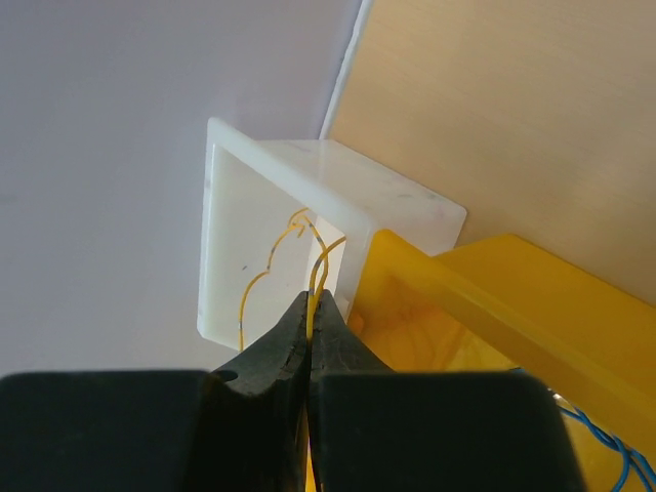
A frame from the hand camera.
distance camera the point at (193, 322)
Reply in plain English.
I'd estimate 317 mm.
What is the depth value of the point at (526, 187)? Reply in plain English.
166 mm or so.
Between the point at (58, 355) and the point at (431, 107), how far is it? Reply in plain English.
The distance is about 266 mm.
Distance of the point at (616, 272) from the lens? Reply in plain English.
About 147 mm.
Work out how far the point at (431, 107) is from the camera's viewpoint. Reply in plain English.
Around 194 mm.
